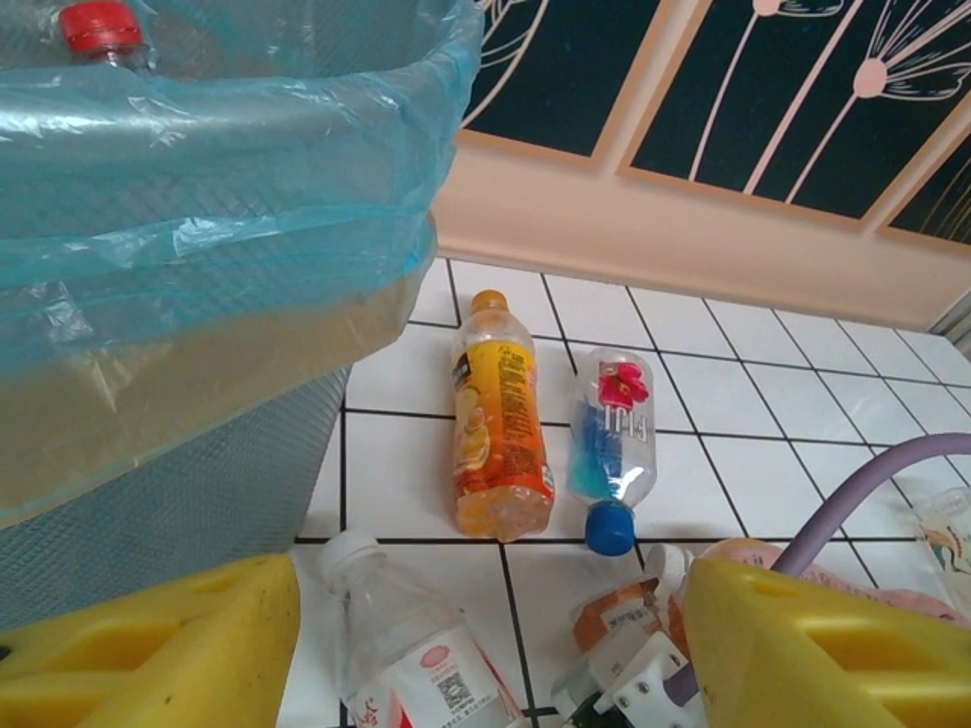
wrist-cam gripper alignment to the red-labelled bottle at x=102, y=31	16.8 centimeters to the left, 8.8 centimeters up
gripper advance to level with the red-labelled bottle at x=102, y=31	22.6 centimeters
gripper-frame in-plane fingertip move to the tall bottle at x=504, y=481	1.0 centimeters to the right, 14.1 centimeters down
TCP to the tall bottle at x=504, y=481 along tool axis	21.2 centimeters
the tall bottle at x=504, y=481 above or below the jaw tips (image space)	above
